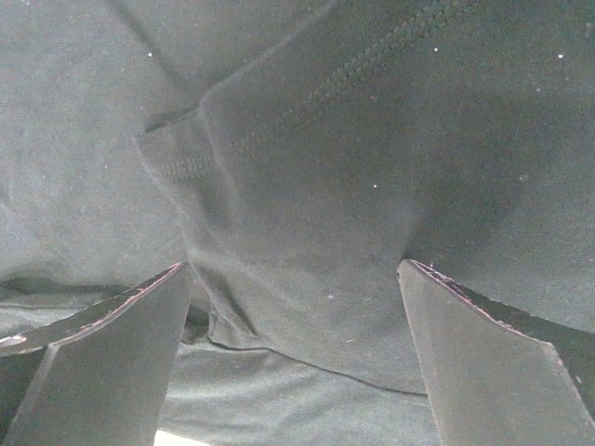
How far back from the lens is the spot at pixel (65, 44)?
Answer: ~149mm
The spot at pixel (11, 214) — depth?
Answer: ~212mm
How far off is the spot at pixel (65, 44) from the spot at pixel (204, 84)?
Answer: ~67mm
For this image, is the camera closer to the spot at pixel (394, 86) or not, when compared with the spot at pixel (343, 204)? Yes or no?
Answer: yes
